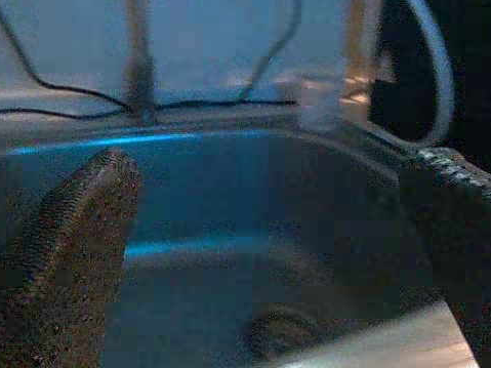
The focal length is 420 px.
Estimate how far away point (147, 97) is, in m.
0.533
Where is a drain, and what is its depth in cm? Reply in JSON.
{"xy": [282, 330], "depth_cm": 47.0}
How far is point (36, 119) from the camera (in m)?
0.541
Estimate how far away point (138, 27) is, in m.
0.531
